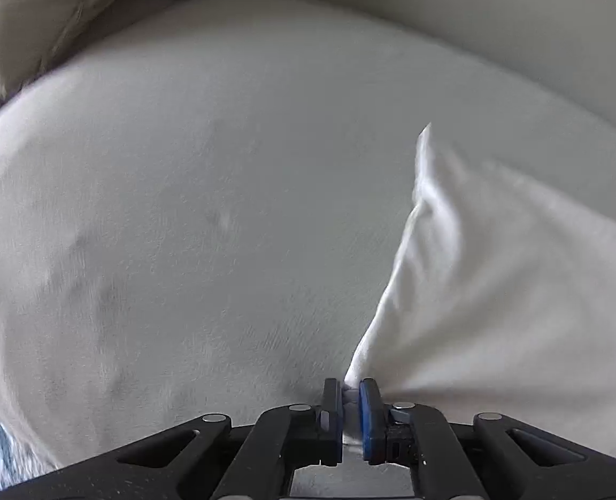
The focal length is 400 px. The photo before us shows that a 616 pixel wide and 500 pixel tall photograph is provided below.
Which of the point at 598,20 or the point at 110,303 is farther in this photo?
the point at 598,20

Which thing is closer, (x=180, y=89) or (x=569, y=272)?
(x=569, y=272)

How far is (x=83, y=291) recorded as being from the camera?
19.5 centimetres

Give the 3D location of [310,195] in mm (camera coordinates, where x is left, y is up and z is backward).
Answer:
(-2, 34, -250)

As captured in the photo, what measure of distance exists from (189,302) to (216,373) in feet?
0.14

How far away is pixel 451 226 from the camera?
0.783ft

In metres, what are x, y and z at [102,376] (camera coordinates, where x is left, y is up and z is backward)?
(0.103, -0.059, -0.169)

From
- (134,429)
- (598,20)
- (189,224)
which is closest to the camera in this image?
(134,429)

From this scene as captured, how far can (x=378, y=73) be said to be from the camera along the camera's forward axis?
367mm

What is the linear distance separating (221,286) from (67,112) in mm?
237

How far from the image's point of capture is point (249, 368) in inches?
6.99

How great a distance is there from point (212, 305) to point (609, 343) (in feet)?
0.82

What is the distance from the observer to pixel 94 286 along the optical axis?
0.20 meters

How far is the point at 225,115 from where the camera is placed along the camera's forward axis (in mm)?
296

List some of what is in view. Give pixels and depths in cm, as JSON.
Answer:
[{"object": "pale grey sofa", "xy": [222, 218], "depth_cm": 23.1}]

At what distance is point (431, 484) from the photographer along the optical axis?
5.9 cm

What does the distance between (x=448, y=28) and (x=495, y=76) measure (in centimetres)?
11.7

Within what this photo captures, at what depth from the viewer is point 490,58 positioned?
46.9 centimetres
